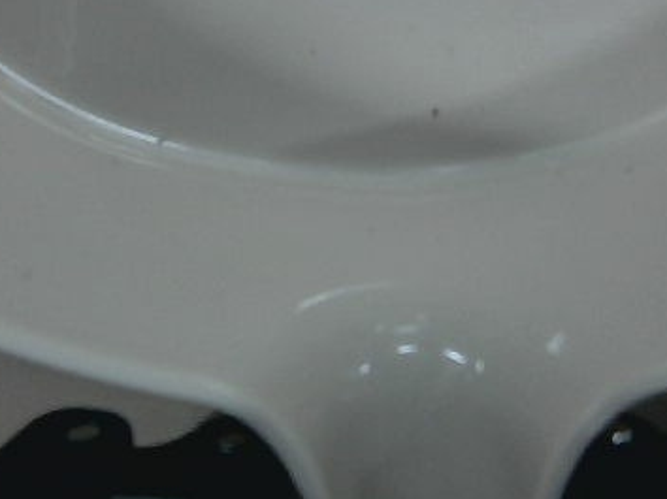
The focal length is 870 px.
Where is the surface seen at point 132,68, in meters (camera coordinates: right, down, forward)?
(-0.036, -0.033, 0.156)

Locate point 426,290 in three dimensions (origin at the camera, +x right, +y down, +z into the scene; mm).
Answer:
(15, 7, 141)

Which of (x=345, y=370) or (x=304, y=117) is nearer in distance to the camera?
(x=345, y=370)

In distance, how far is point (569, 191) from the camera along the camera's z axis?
0.16 metres

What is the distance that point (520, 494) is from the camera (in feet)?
0.39

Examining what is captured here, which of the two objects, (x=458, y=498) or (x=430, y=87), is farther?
(x=430, y=87)

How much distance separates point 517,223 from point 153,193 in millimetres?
65

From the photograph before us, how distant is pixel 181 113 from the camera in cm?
15.9

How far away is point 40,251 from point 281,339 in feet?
0.15

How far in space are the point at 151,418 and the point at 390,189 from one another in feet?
0.20

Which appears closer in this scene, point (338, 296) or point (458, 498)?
point (458, 498)

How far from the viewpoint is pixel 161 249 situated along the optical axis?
0.493ft

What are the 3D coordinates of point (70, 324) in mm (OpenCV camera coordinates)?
(-42, 12, 141)

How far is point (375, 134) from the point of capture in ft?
0.52

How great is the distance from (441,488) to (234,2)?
0.09 m

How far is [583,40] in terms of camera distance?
0.15 meters

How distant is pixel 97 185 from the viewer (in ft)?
0.51

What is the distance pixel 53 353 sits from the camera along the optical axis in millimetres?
139

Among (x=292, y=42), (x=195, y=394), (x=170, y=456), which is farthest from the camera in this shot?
(x=292, y=42)

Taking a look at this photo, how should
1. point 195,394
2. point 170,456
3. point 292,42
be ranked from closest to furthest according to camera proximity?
point 170,456
point 195,394
point 292,42

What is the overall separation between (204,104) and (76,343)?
0.05 meters

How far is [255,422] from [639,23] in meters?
0.10

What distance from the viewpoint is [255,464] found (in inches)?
4.35
